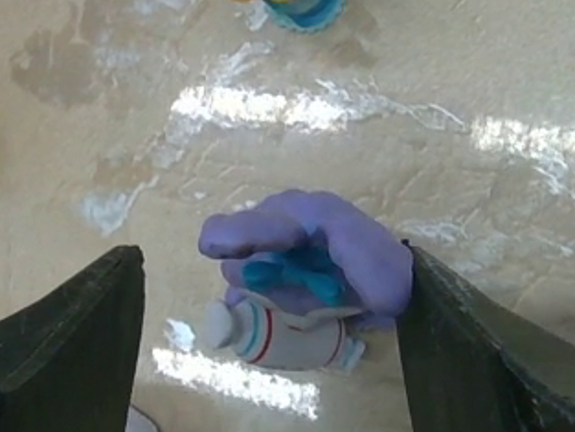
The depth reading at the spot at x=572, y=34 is 18.6 cm.
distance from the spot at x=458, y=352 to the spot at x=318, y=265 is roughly 5.4 cm
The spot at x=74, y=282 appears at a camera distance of 12.1 cm.
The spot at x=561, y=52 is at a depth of 18.7 cm.
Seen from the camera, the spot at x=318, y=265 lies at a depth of 15.1 cm.
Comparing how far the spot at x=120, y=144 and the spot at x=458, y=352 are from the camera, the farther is the spot at x=120, y=144.
